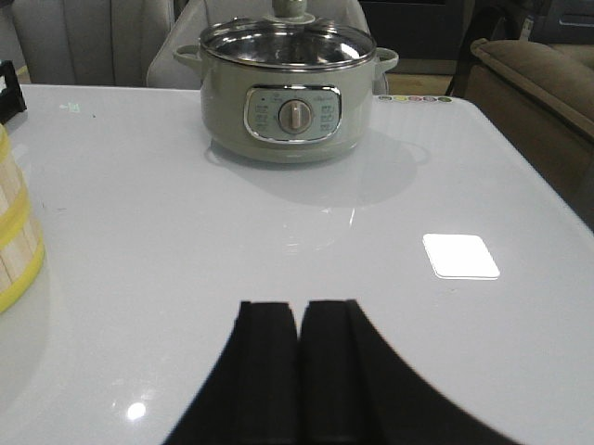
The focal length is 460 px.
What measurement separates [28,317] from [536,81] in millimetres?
1365

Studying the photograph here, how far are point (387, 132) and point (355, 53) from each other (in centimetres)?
18.4

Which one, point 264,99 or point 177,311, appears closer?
point 177,311

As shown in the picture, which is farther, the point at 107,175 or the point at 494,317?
the point at 107,175

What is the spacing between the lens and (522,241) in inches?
20.07

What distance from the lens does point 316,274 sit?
0.443m

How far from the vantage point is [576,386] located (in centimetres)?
35.8

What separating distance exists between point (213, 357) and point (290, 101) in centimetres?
31.0

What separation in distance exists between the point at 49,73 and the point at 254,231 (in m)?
1.221

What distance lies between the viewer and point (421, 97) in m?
0.870

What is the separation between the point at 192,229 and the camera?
19.72 inches

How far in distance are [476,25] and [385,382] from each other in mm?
2318

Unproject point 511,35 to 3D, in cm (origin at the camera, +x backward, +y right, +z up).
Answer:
(-175.9, 83.0, 67.2)

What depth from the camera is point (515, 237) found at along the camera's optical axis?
1.687ft

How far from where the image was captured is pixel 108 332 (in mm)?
382

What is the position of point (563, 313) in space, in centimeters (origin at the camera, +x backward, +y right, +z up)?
(-42.1, 24.6, -9.3)

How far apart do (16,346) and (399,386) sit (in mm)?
380

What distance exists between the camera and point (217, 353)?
36.8cm

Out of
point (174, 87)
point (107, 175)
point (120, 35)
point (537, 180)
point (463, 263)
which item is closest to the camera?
point (463, 263)

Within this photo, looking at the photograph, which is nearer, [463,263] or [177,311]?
[177,311]

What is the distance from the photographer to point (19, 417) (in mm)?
317

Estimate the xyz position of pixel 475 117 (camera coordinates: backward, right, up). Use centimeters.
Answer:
(-80.2, 31.7, 16.5)

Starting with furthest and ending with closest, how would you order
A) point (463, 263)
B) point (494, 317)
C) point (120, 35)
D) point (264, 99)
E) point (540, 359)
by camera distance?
point (120, 35) > point (264, 99) > point (463, 263) > point (494, 317) > point (540, 359)
